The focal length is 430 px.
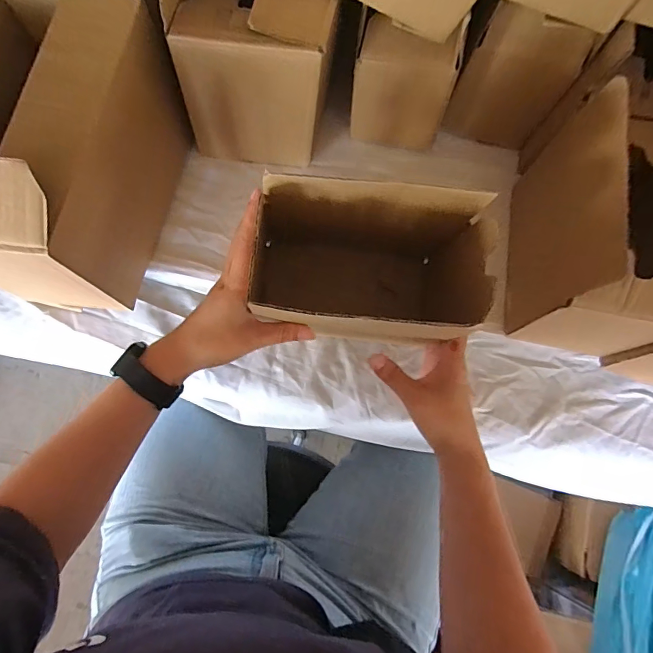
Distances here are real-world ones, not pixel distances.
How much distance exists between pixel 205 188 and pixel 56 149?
212mm

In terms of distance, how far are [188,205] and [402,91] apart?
25.2 cm

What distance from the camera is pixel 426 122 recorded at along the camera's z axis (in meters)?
0.473

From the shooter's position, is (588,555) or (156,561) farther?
(588,555)

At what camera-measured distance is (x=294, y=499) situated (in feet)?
1.924

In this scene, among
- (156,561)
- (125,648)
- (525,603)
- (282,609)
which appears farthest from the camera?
(156,561)

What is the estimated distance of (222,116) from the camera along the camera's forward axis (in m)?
0.439

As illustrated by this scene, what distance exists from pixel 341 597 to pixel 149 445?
0.285 metres

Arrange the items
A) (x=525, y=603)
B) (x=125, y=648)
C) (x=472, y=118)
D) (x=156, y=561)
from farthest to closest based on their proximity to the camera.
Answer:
(x=472, y=118) > (x=156, y=561) > (x=525, y=603) > (x=125, y=648)

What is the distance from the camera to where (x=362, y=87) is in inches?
17.72

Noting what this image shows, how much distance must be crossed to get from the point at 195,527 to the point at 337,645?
0.263 meters

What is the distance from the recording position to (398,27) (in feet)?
1.273

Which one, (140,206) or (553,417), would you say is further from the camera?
(553,417)

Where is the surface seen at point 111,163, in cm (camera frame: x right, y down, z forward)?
(-18.3, -13.6, 33.8)

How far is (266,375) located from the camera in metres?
0.462

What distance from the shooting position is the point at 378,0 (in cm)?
36.8

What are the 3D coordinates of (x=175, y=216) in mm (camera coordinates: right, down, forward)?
(-180, -127, 477)

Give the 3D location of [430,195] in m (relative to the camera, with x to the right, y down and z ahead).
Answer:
(0.072, -0.098, 0.343)

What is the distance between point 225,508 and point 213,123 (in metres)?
0.445

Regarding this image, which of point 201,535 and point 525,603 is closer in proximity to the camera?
point 525,603

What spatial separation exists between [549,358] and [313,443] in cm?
68.1

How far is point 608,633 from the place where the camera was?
0.758 m

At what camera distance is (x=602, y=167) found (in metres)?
0.371
